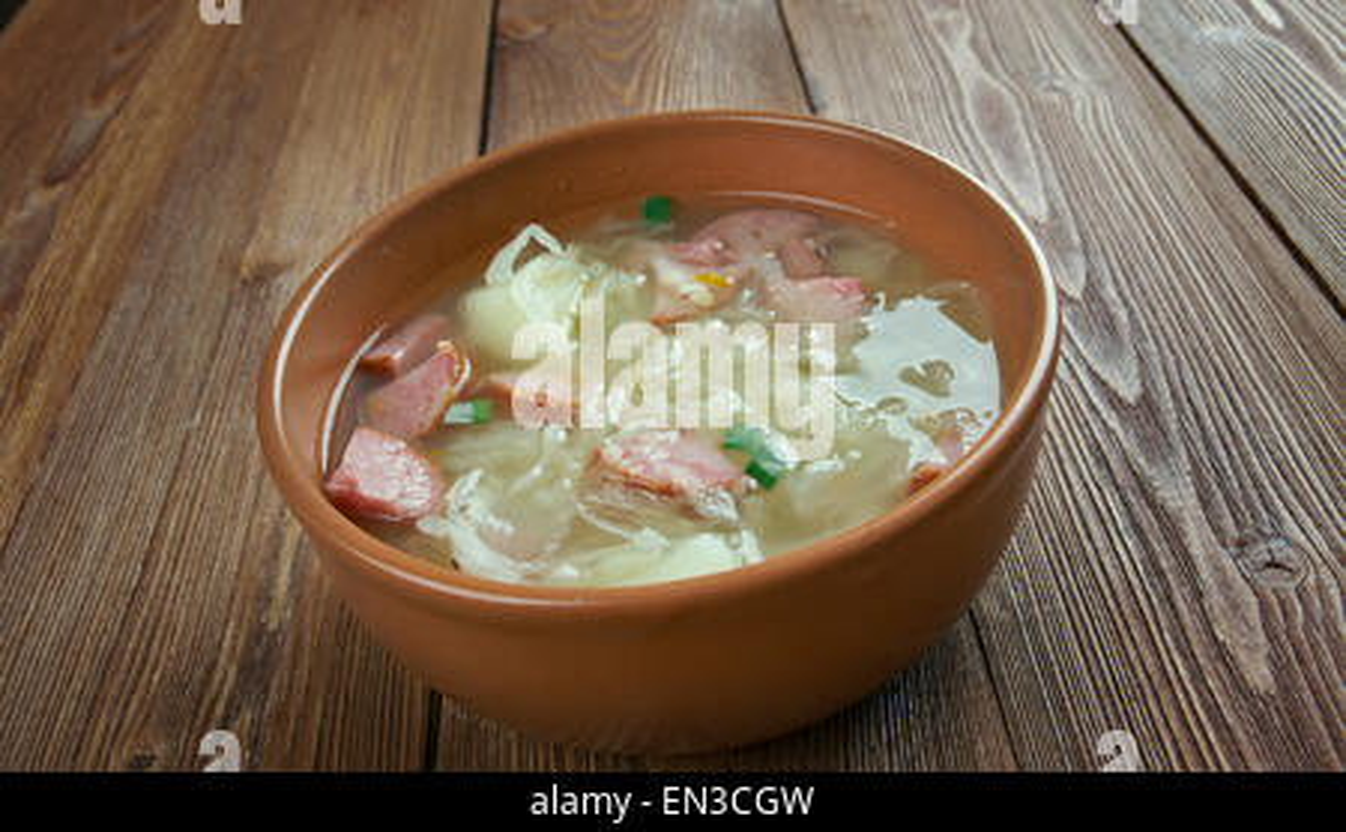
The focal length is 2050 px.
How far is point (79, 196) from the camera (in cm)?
65.4
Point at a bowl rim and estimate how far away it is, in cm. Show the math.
Location: (641, 594)
Endpoints: (270, 468), (1054, 360)
Size in pixels = √((1054 − 270)² + (468 − 360)²) = 791 px
Actual size ≈ 14.8 cm
Distance from the camera = focal length × actual size ÷ size in pixels = 2050 × 14.8 ÷ 791 = 38.4 cm
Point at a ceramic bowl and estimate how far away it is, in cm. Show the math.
Location: (701, 621)
Endpoints: (294, 513), (1048, 387)
Size in pixels = √((1048 − 294)² + (513 − 387)²) = 764 px
Actual size ≈ 14.7 cm
Distance from the camera = focal length × actual size ÷ size in pixels = 2050 × 14.7 ÷ 764 = 39.4 cm
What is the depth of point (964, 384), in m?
0.447
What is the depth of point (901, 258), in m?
0.484
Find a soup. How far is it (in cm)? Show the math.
Location: (662, 396)
Endpoints: (333, 456), (991, 342)
Size in pixels = √((991 − 333)² + (456 − 342)²) = 668 px
Actual size ≈ 14.8 cm
Distance from the camera = focal length × actual size ÷ size in pixels = 2050 × 14.8 ÷ 668 = 45.4 cm
